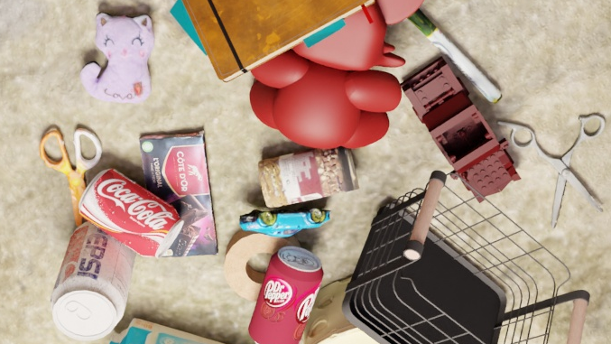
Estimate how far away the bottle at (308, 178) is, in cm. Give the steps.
Edges: (260, 185), (355, 166)
Physical size across the line of sight ≈ 10.8 cm
Size in pixels = sqrt((355 - 260)^2 + (185 - 166)^2) = 97 px
Focal length ≈ 830 px
Depth = focal length * physical size / size in pixels = 830 * 10.8 / 97 = 92.4 cm
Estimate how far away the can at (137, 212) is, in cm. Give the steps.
Edges: (86, 186), (173, 242)
Physical size across the line of sight ≈ 11.5 cm
Size in pixels = sqrt((173 - 86)^2 + (242 - 186)^2) = 103 px
Depth = focal length * physical size / size in pixels = 830 * 11.5 / 103 = 92.7 cm
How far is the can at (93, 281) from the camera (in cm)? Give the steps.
Edges: (108, 236), (74, 339)
Physical size across the line of sight ≈ 12.1 cm
Size in pixels = sqrt((108 - 74)^2 + (339 - 236)^2) = 108 px
Depth = focal length * physical size / size in pixels = 830 * 12.1 / 108 = 93.0 cm
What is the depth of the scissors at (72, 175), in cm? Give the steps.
Edges: (99, 137), (75, 225)
Physical size across the line of sight ≈ 10.3 cm
Size in pixels = sqrt((99 - 75)^2 + (225 - 137)^2) = 91 px
Depth = focal length * physical size / size in pixels = 830 * 10.3 / 91 = 93.9 cm
